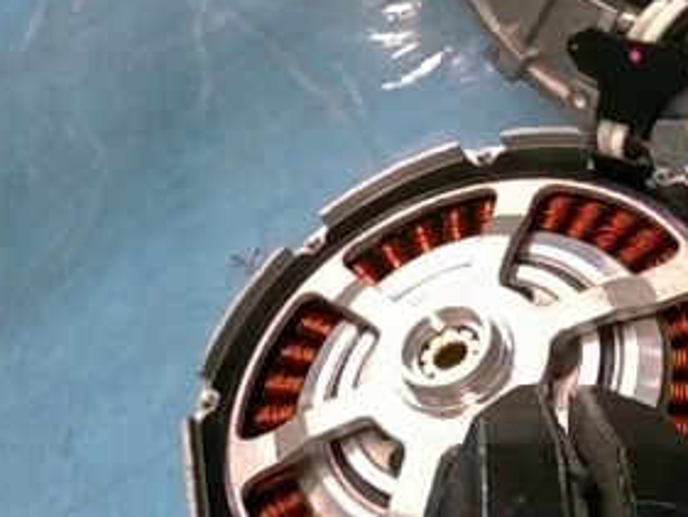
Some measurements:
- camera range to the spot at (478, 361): 0.134 m.
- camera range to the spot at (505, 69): 0.161 m.
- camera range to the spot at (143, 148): 0.267 m.
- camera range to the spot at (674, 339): 0.131 m.
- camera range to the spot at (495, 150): 0.161 m.
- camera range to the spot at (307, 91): 0.249 m.
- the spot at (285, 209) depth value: 0.222 m.
